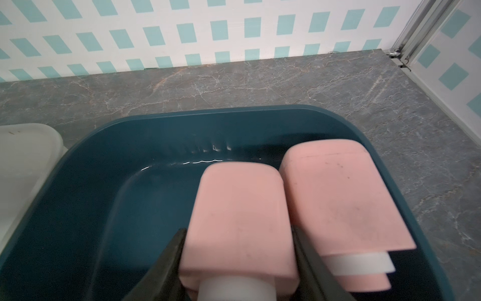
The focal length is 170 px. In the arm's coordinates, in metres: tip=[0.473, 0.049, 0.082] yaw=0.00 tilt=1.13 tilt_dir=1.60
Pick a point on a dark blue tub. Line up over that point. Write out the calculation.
Dark blue tub: pixel (112, 204)
Going straight down, the gripper lands at: (237, 241)
Error right in the image ~ -0.129 m
Error up in the image ~ 0.042 m
Image right, in the arm's axes = (cos(yaw), sin(yaw)) = (cos(0.00), sin(0.00)) = (1.000, 0.000)
Image up, in the arm's axes = (-sin(yaw), cos(yaw)) = (0.000, 1.000)
Move = error right * image right + error up * image up = -0.129 * (1.000, 0.000) + 0.042 * (0.000, 1.000) = (-0.129, 0.042) m
New position = tip + move = (0.473, 0.049) + (-0.129, 0.042) = (0.344, 0.091) m
Distance to move = sqrt((-0.129)**2 + 0.042**2) = 0.136 m
Lined up before the move (within 0.02 m)? 0.136 >= 0.02, so no
